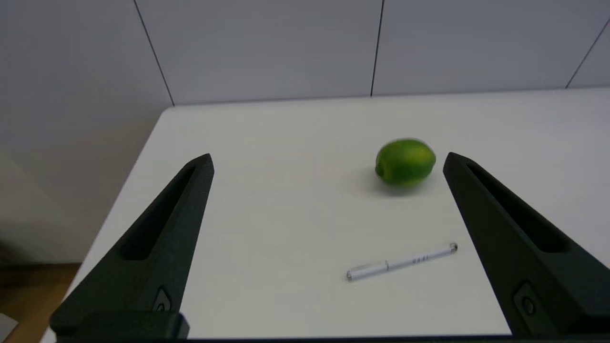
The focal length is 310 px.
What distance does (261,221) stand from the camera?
41.1 centimetres

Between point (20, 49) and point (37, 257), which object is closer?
point (20, 49)

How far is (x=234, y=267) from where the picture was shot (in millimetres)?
365

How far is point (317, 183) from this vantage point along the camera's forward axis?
45.8cm

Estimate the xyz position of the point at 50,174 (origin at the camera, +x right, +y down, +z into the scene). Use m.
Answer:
(-0.632, -0.003, 0.742)

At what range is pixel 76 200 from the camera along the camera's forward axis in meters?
0.816

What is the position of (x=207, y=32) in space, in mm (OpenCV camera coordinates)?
(-175, -245, 523)

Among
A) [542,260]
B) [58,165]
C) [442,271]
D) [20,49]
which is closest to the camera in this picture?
[542,260]

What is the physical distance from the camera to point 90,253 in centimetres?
38.4

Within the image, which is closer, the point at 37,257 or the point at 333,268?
the point at 333,268

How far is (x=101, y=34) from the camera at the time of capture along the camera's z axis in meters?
0.516

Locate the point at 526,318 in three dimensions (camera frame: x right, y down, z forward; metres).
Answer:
(0.054, 0.036, 0.076)

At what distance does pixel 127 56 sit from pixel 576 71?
858 millimetres

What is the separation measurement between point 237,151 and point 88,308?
466 millimetres

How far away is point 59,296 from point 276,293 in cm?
131.2

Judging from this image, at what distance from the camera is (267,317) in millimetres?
322

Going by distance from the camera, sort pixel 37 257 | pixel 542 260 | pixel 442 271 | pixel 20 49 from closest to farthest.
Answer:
pixel 542 260 < pixel 442 271 < pixel 20 49 < pixel 37 257

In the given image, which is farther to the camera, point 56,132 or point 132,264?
point 56,132

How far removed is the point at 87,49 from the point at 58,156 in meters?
0.309

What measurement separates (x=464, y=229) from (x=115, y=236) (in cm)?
45.5

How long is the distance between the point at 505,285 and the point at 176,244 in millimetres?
90

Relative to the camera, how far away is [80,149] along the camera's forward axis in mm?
691

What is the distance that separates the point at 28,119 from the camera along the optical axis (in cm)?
63.0
